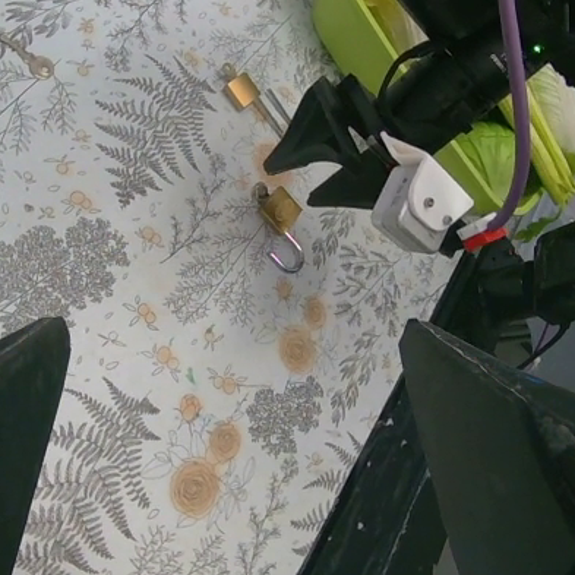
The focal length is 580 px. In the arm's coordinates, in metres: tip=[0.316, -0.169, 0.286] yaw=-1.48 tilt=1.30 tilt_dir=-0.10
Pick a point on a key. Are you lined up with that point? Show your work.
Key: at (41, 66)
Spot straight below the gripper: (5, 416)
Gap right in the image ≈ -0.013 m (measured in the arm's xy plane; from this camera angle, the point appears right of the landing spot)
Gap up in the image ≈ 0.255 m
Image right, in the arm's axes = (cos(yaw), sin(yaw)) = (cos(-1.48), sin(-1.48)) = (0.091, -0.996)
Image up, in the arm's axes = (-sin(yaw), cos(yaw)) = (0.996, 0.091)
Move = gap right × image right + gap up × image up = -0.013 × (0.091, -0.996) + 0.255 × (0.996, 0.091) = (0.253, 0.036) m
Target = tip + move = (0.316, -0.169) + (0.253, 0.036) = (0.569, -0.133) m
Distance to move = √(0.253² + 0.036²) = 0.256 m
Lined up (within 0.02 m)? 0.256 ≥ 0.02, so no
